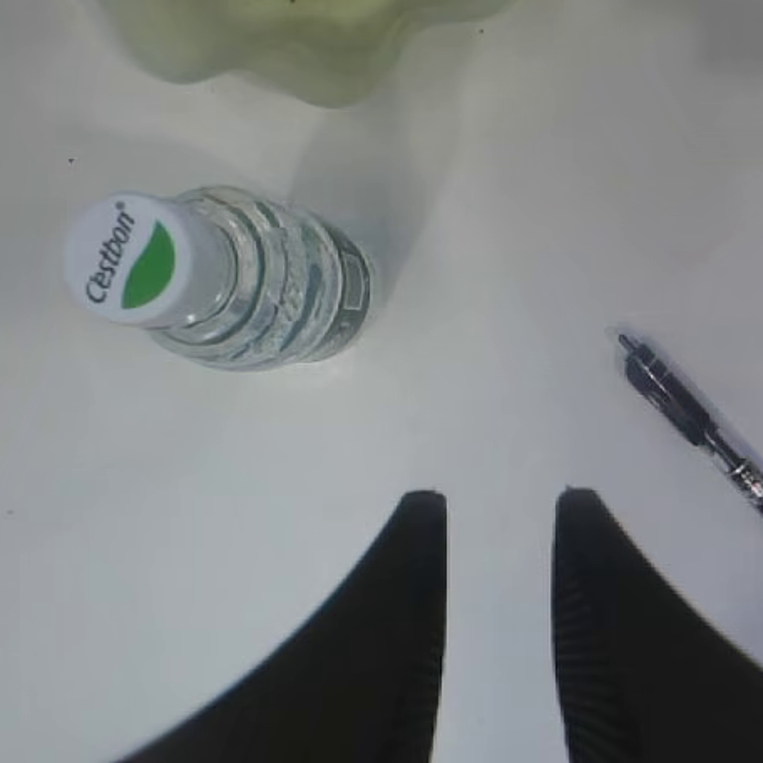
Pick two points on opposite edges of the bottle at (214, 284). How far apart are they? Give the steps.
Actual size: about 5.1 cm
Edges: (189, 357), (246, 192)
Apparent size = sqrt((246 - 189)^2 + (357 - 192)^2) = 175 px
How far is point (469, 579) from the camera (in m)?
0.369
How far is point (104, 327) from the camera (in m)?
0.377
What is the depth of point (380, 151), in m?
0.369
